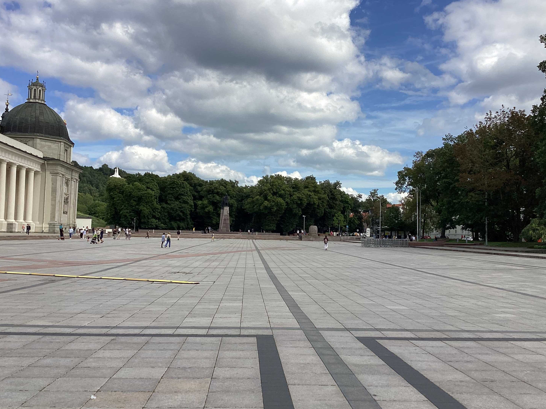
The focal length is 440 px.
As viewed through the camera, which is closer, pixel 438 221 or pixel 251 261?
pixel 251 261

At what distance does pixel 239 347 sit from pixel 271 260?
19.7 metres

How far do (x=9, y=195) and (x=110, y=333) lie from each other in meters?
72.0

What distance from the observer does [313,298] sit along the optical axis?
11.5 meters

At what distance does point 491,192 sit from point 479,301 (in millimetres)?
40615

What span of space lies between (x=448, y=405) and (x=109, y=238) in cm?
6130

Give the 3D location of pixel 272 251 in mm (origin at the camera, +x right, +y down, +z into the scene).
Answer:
(5, 3902, 36772)

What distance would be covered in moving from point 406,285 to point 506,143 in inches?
1539

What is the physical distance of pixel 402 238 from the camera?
239 ft

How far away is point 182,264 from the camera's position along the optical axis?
2166cm

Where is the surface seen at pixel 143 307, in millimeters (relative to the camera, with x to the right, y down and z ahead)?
(-2810, 2227, 9765)

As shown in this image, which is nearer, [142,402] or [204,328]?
[142,402]

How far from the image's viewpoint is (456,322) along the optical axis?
28.3 feet

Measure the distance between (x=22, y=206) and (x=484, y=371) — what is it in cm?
7984

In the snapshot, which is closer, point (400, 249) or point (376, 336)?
point (376, 336)

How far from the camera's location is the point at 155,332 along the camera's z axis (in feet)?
24.4

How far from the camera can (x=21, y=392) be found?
181 inches

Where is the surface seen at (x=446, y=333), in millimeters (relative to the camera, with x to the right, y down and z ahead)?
(3006, 2241, 7664)

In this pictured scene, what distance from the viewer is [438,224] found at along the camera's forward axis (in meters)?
62.4

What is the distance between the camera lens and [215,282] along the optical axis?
14.6 m

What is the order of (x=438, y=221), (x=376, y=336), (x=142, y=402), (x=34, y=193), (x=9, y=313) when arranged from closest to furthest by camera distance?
1. (x=142, y=402)
2. (x=376, y=336)
3. (x=9, y=313)
4. (x=438, y=221)
5. (x=34, y=193)

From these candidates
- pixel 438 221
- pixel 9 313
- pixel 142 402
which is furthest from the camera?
pixel 438 221

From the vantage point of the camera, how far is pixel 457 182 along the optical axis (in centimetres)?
5039
